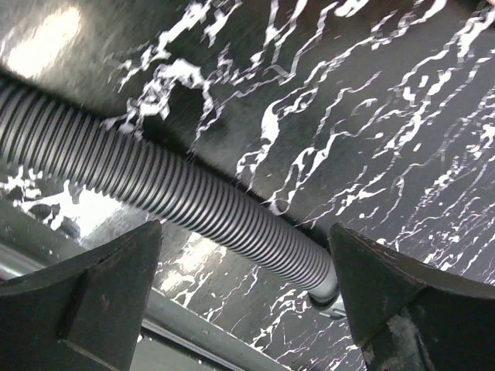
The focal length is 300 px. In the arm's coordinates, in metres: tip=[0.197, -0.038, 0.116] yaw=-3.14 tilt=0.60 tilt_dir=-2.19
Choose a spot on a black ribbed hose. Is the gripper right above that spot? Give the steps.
Black ribbed hose: pixel (50, 137)
Spot straight below the gripper: (203, 173)
Offset right in the image ~ -0.092 m
Offset up in the image ~ 0.033 m
Image right, in the arm's axes = (cos(yaw), sin(yaw)) = (cos(-3.14), sin(-3.14)) = (-1.000, -0.002)
Image up, in the arm's axes = (-sin(yaw), cos(yaw)) = (0.002, -1.000)
Move = offset right * image right + offset up * image up = -0.092 * (-1.000, -0.002) + 0.033 * (0.002, -1.000) = (0.092, -0.033) m
Target = tip + move = (0.197, -0.038) + (0.092, -0.033) = (0.289, -0.071) m
Length of the move = sqrt(0.092**2 + (-0.033)**2) = 0.098 m
Lined up (within 0.02 m)? 0.098 >= 0.02, so no
